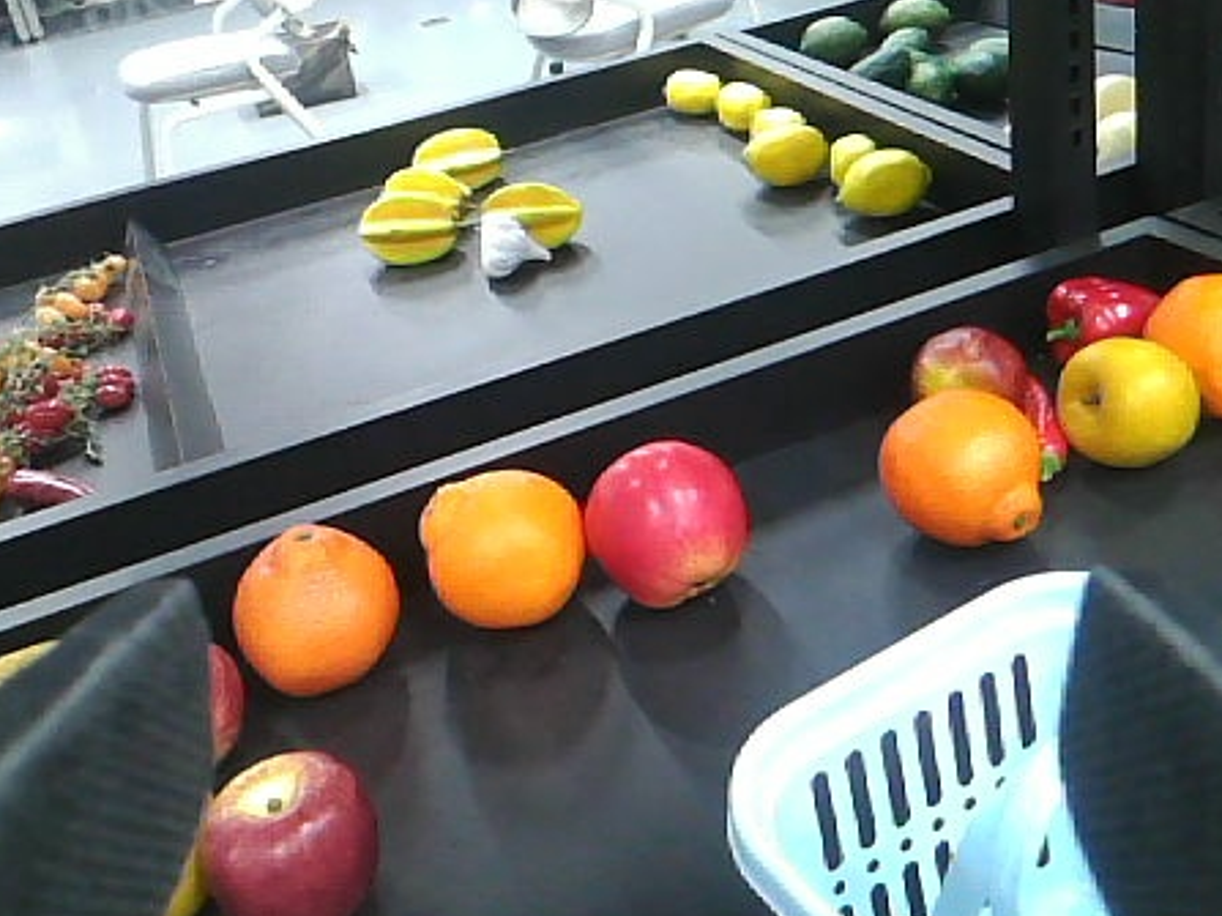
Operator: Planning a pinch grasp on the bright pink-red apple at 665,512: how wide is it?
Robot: Around 9.0 cm
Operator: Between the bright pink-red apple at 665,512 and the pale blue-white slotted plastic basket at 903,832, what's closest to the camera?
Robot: The pale blue-white slotted plastic basket
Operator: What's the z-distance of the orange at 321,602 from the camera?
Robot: Around 73.9 cm
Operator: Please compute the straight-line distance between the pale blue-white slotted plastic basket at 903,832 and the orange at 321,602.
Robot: Around 35.3 cm
